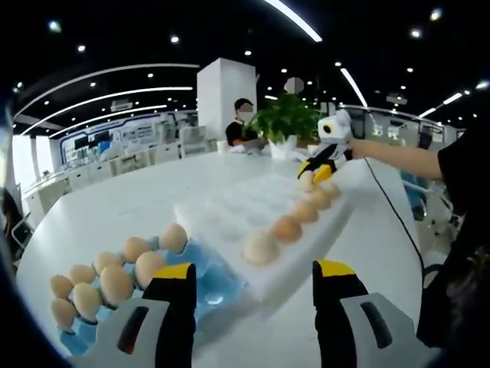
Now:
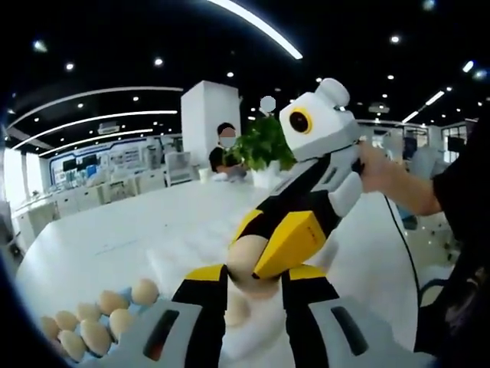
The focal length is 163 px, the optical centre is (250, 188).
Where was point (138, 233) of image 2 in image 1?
[160, 195]
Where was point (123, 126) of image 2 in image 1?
[137, 103]
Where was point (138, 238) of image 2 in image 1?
[160, 199]
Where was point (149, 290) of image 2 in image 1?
[178, 236]
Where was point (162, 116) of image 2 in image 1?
[177, 93]
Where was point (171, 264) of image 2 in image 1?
[198, 215]
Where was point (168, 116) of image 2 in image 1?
[183, 92]
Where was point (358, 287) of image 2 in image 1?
[370, 248]
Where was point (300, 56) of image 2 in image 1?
[319, 39]
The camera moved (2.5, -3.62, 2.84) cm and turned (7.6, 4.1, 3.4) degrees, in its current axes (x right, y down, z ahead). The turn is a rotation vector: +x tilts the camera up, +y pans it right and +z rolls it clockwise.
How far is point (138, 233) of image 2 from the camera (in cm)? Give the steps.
Same point in image 1: (160, 195)
Lens distortion: too large to triangulate
Depth by eye ≈ 37.4 cm
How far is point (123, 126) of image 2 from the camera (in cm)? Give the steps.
Same point in image 1: (137, 103)
Lens distortion: too large to triangulate
Depth by eye ≈ 443.4 cm
